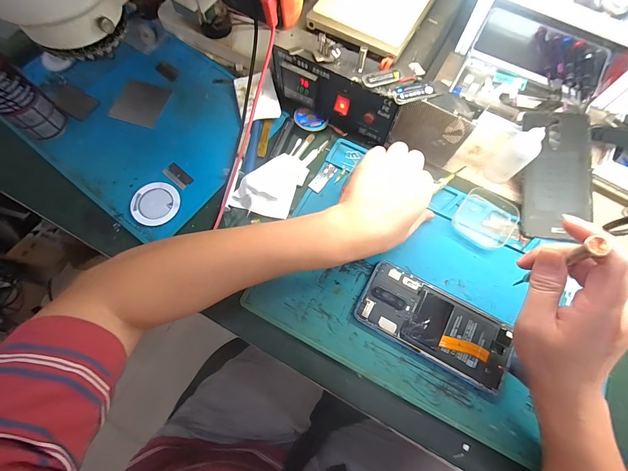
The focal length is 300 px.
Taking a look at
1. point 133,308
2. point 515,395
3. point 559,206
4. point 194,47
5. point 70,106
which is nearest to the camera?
point 133,308

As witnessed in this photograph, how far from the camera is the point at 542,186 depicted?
0.368 m

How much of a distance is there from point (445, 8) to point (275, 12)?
0.219 m

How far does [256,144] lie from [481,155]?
0.297 meters

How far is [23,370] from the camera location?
0.196m

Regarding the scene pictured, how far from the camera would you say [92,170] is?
0.382 metres

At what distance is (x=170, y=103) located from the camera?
1.364 feet

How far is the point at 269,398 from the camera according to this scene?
0.480 metres

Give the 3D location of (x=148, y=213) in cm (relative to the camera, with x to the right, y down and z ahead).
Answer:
(-19.8, -2.6, 36.5)

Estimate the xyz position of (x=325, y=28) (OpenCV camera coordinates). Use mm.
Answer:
(13, -228, 341)

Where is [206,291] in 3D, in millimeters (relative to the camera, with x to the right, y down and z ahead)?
(-96, 50, 271)

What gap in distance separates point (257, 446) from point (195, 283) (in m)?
0.329

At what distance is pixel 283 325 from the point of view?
12.92 inches

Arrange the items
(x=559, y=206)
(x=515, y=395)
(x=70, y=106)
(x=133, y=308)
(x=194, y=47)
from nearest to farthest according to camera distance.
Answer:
(x=133, y=308) → (x=515, y=395) → (x=559, y=206) → (x=70, y=106) → (x=194, y=47)

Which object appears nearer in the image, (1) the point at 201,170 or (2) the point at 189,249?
(2) the point at 189,249

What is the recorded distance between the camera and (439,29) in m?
0.359

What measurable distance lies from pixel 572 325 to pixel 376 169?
0.666 feet

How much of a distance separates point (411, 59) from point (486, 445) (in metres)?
0.407

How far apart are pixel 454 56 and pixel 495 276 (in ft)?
1.081

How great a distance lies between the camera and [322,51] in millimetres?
332

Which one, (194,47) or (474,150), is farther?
(194,47)

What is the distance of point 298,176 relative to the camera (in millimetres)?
388

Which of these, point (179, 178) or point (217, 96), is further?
point (217, 96)
